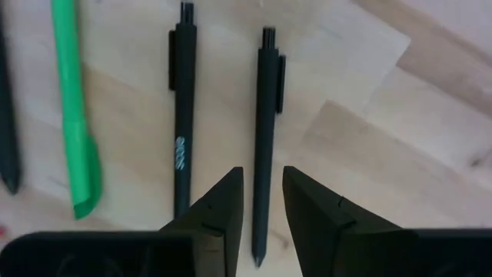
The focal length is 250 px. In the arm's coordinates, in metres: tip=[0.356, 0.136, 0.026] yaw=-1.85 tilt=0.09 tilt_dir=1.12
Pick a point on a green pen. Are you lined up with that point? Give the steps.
Green pen: pixel (81, 148)
Where the gripper would land: (270, 154)
Offset right in the image: about -0.105 m
Offset up in the image: about 0.002 m
Image right, in the arm's axes = (cos(yaw), sin(yaw)) = (cos(-1.85), sin(-1.85)) = (-0.276, -0.961)
Image up, in the arm's axes = (-sin(yaw), cos(yaw)) = (0.961, -0.276)
Move = offset right * image right + offset up * image up = -0.105 * (-0.276, -0.961) + 0.002 * (0.961, -0.276) = (0.031, 0.100) m
Target = tip + move = (0.356, 0.136) + (0.031, 0.100) = (0.387, 0.236) m
Length of the move = sqrt(0.031^2 + 0.100^2) = 0.105 m
Lined up (within 0.02 m)? 0.105 >= 0.02, so no
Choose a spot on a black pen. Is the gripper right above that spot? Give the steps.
Black pen: pixel (269, 81)
Where the gripper would land: (270, 154)
Offset right in the image: about -0.002 m
Offset up in the image: about 0.039 m
Image right, in the arm's axes = (cos(yaw), sin(yaw)) = (cos(-1.85), sin(-1.85)) = (-0.276, -0.961)
Image up, in the arm's axes = (-sin(yaw), cos(yaw)) = (0.961, -0.276)
Move = offset right * image right + offset up * image up = -0.002 * (-0.276, -0.961) + 0.039 * (0.961, -0.276) = (0.038, -0.009) m
Target = tip + move = (0.356, 0.136) + (0.038, -0.009) = (0.394, 0.127) m
Length of the move = sqrt(0.038^2 + (-0.009)^2) = 0.039 m
Lined up (within 0.02 m)? 0.039 >= 0.02, so no
